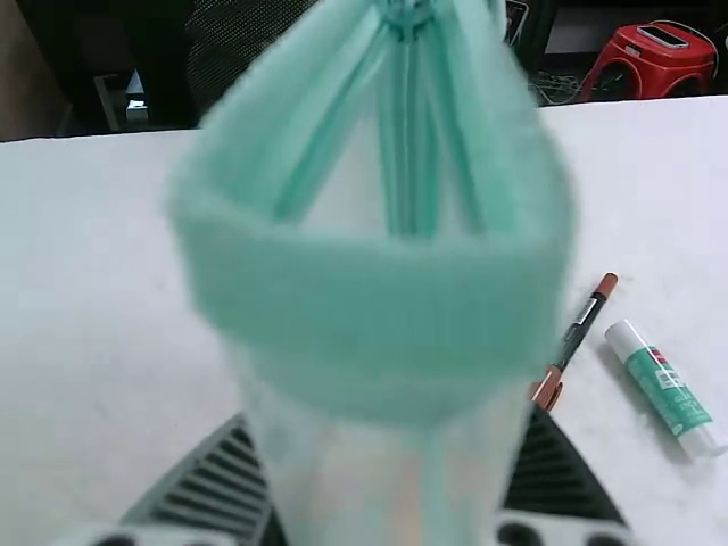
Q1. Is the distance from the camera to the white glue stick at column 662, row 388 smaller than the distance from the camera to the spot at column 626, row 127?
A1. Yep

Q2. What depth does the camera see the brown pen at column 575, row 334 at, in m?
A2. Approximately 0.297 m

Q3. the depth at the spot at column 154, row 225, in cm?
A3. Approximately 36.2 cm

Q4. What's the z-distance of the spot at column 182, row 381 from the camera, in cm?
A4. Approximately 27.3 cm

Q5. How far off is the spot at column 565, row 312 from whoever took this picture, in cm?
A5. Approximately 31.5 cm

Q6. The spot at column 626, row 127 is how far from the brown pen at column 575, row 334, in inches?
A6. Approximately 11.1 in

